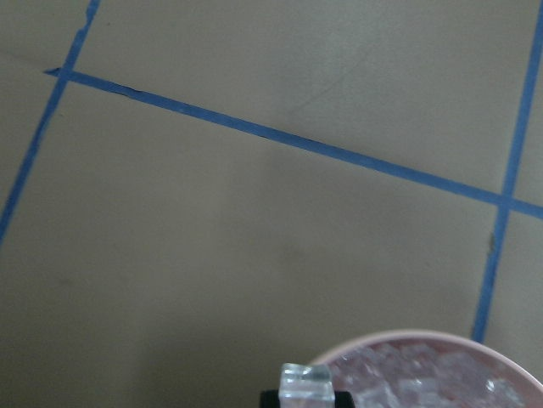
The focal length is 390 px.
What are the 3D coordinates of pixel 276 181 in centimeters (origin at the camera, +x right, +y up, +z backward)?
(0.3, 1.9, -34.6)

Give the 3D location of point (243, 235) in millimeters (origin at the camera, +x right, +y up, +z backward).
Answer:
(-25, -28, -341)

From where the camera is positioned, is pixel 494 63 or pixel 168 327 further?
pixel 494 63

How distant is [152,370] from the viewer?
328 millimetres

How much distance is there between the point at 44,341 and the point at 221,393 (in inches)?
6.23

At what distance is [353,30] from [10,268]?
0.375 meters

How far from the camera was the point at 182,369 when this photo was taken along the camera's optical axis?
0.327m

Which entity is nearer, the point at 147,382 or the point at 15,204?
the point at 147,382

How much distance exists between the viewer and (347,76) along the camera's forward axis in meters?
0.358

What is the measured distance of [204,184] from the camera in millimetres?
348

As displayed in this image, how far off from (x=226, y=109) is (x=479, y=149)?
0.227 meters

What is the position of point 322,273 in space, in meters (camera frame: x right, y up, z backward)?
(0.043, -0.060, -0.334)

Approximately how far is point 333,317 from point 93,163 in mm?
250

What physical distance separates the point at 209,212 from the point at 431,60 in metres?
0.244

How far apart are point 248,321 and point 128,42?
0.278m

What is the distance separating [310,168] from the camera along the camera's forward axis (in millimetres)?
347

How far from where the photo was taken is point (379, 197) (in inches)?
13.44

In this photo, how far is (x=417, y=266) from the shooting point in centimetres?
33.3

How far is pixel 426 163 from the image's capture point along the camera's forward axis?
344 mm

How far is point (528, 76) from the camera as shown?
35.2cm
